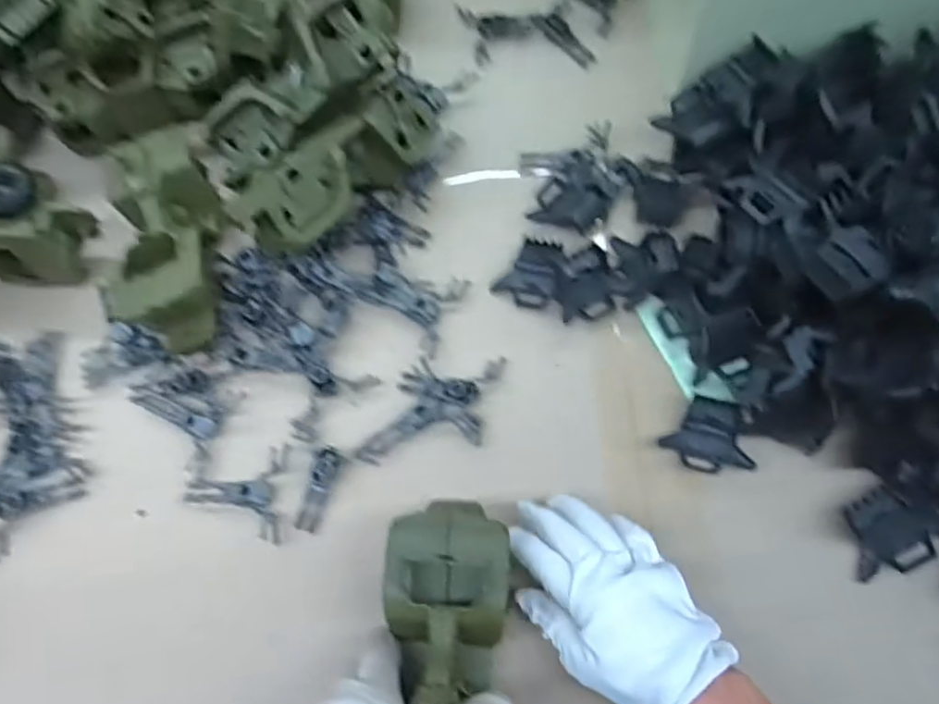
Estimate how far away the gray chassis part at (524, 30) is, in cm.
64.5
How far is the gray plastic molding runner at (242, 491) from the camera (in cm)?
51.3
